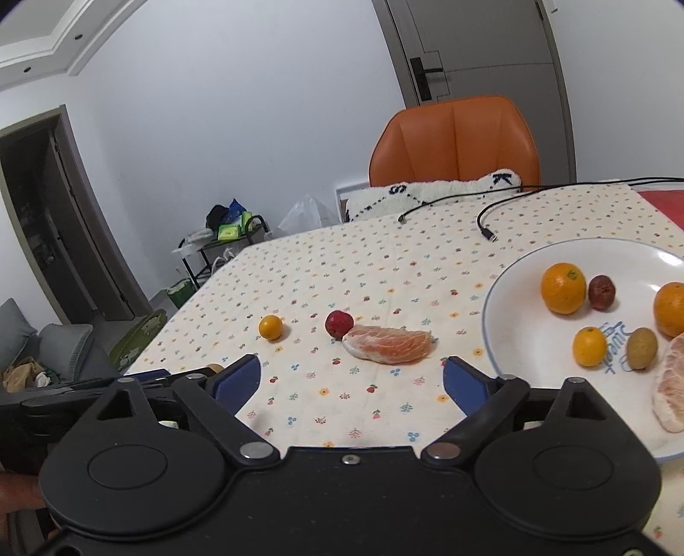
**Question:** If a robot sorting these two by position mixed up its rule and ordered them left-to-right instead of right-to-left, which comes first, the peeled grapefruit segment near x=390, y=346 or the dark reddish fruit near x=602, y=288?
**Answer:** The peeled grapefruit segment.

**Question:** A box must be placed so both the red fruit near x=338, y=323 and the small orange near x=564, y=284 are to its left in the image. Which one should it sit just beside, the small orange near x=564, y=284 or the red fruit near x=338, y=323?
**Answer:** The small orange.

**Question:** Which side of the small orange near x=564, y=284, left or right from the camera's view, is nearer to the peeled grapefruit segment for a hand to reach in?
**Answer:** Left.

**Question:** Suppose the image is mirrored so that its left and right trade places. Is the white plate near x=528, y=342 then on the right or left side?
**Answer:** Left.

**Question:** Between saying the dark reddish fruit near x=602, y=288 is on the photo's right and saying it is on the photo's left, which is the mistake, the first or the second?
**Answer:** The second.

